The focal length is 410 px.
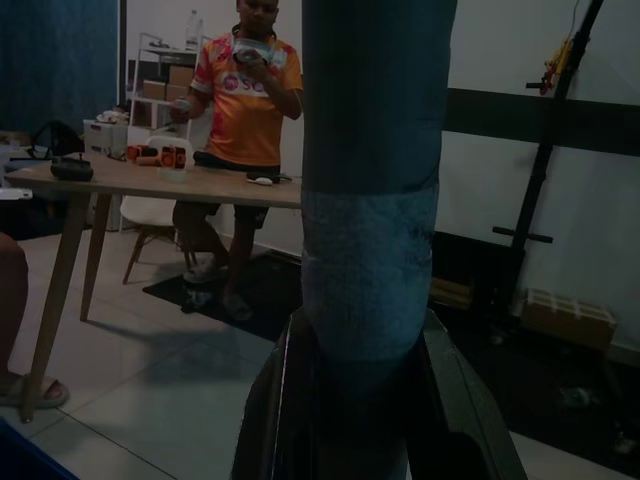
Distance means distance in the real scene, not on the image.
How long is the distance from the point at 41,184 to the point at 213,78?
2.765ft

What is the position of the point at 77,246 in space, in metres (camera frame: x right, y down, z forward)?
(-0.685, 0.021, 1.121)

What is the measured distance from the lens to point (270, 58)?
156.7 centimetres

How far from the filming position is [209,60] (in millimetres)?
1586

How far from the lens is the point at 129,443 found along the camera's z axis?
106.5cm

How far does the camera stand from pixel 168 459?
1.03 metres

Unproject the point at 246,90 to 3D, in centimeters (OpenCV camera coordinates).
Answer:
(-30.3, -58.3, 158.5)

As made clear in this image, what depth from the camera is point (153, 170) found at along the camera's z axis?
1.34m

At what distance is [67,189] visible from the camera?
1.00 m

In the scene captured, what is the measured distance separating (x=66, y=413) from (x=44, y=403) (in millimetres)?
67

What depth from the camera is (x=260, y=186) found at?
1332 millimetres

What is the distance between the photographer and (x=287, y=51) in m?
1.62

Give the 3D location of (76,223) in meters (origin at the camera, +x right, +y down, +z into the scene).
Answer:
(-0.677, -0.042, 1.102)

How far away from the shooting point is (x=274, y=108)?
162.7 cm
